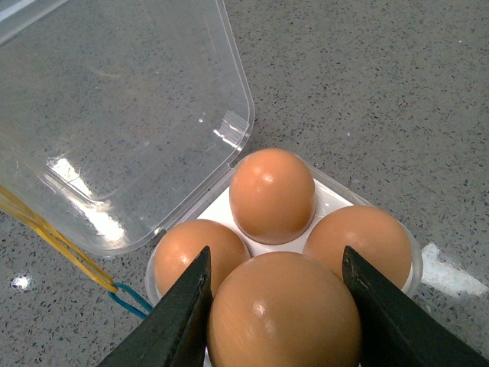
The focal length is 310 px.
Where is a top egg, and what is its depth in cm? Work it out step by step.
Pixel: (272, 195)
Opposite edges: (272, 148), (272, 244)
Apparent span = 244 − 148 = 96 px
Physical span ≈ 4.4 cm
Depth = focal length × physical span / apparent span = 310 × 4.4 / 96 = 14.2 cm
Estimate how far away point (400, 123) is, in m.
0.206
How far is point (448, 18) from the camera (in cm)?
24.7
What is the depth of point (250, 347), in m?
0.067
